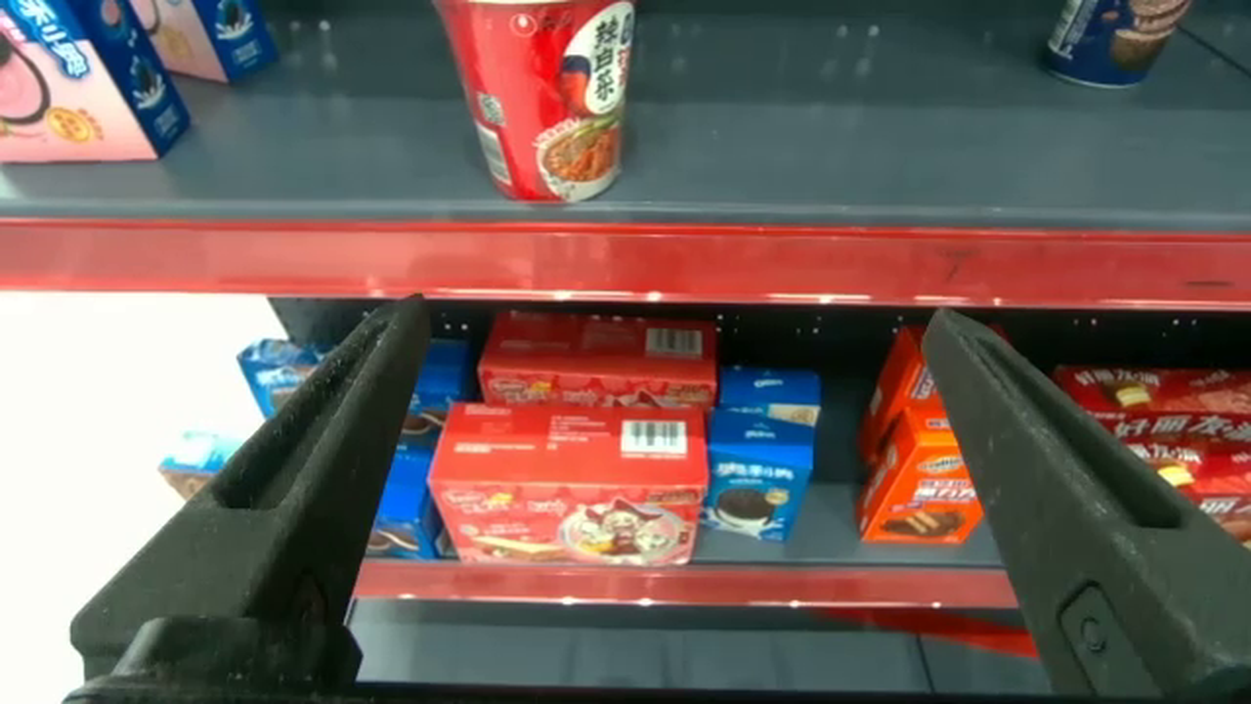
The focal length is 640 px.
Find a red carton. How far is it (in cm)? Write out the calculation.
Pixel: (567, 485)
Edge pixels: (430, 482), (706, 487)
Size in pixels = √((706 − 430)² + (487 − 482)²) = 276 px
Real size ≈ 22.2 cm
Distance from the camera = focal length × real size ÷ size in pixels = 640 × 22.2 ÷ 276 = 51.5 cm
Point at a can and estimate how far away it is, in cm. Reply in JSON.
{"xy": [1105, 45], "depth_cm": 41.8}
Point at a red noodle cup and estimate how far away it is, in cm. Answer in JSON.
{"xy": [540, 49], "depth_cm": 27.7}
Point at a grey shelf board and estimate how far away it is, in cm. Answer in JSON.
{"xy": [857, 110], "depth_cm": 40.6}
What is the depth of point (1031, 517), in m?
0.09
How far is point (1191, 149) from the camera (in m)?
0.38
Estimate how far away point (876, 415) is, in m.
0.67
